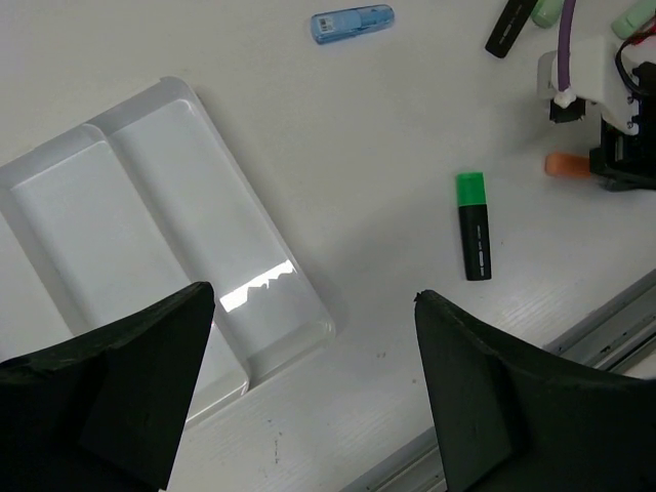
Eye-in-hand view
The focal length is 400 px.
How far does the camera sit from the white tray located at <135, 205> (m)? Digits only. 0.362
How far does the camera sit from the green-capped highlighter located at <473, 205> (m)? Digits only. 0.384
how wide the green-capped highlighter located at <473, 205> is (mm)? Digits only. 26
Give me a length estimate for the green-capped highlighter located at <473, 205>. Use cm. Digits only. 10.3
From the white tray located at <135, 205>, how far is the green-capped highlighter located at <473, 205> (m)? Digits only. 0.313
